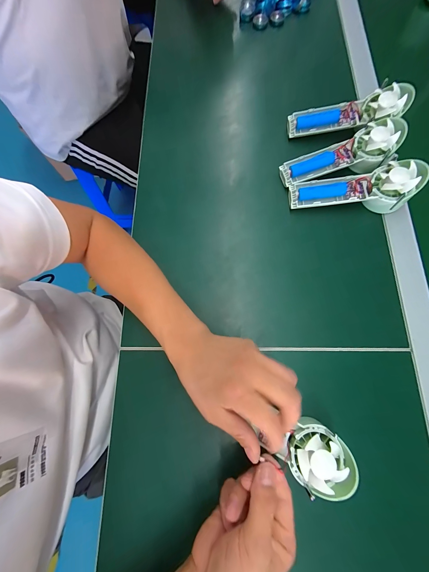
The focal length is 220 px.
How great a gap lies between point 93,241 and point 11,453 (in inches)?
8.52

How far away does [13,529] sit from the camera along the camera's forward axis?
0.182 metres

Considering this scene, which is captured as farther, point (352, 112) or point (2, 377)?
point (352, 112)

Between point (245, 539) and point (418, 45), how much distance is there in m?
0.989

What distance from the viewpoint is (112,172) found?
2.054 feet

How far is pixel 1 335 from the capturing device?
7.13 inches

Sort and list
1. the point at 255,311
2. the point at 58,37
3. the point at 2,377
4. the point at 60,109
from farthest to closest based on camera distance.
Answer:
the point at 60,109, the point at 58,37, the point at 255,311, the point at 2,377

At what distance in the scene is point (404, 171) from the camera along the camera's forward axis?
30.9cm

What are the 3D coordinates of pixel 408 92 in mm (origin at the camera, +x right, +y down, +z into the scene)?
(294, -293, 338)

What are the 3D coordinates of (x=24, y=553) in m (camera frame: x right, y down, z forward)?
(-0.157, 0.220, 0.184)

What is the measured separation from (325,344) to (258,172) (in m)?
0.290

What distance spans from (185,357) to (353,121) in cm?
45.0

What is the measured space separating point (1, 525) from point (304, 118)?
0.601 metres

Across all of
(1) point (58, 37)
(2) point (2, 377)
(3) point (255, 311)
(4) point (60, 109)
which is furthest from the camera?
(4) point (60, 109)

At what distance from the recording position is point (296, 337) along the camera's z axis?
30.8 cm

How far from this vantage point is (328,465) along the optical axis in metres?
0.230

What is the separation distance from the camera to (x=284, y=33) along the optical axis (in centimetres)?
47.4

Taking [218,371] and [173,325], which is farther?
[173,325]

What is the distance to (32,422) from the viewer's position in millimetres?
211

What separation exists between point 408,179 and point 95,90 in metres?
0.651

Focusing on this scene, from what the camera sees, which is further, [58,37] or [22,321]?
[58,37]

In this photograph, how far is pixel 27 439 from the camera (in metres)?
0.207

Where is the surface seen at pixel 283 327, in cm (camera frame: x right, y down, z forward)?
(9.8, 5.8, 31.4)
